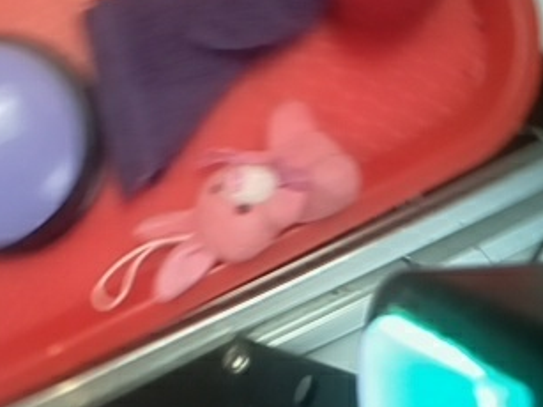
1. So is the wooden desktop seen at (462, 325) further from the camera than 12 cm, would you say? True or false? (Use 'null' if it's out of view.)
null
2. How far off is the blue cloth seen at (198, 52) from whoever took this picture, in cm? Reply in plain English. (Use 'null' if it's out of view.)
22.3 cm from the camera.
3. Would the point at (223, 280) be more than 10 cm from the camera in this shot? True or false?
True.
